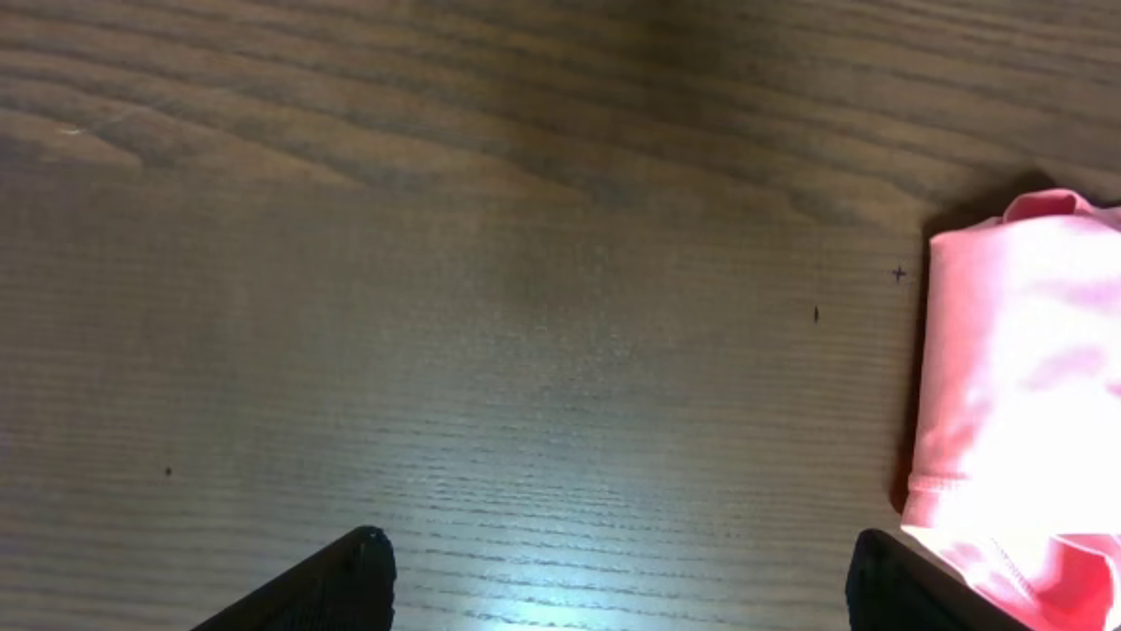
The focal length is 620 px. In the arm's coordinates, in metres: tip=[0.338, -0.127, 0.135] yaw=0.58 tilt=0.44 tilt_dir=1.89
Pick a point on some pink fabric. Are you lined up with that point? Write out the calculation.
Pink fabric: pixel (1061, 502)
Going straight down, the gripper lands at: (564, 419)
Error right in the image ≈ 0.191 m
Error up in the image ≈ -0.030 m
Image right, in the arm's axes = (cos(yaw), sin(yaw)) = (cos(0.58), sin(0.58)) = (0.836, 0.548)
Image up, in the arm's axes = (-sin(yaw), cos(yaw)) = (-0.548, 0.836)
Move = error right × image right + error up × image up = 0.191 × (0.836, 0.548) + (-0.030) × (-0.548, 0.836) = (0.176, 0.080) m
Target = tip + move = (0.338, -0.127) + (0.176, 0.080) = (0.514, -0.047) m
Length of the move = √(0.176² + 0.080²) = 0.193 m
Lined up (within 0.02 m)? 0.193 ≥ 0.02, so no
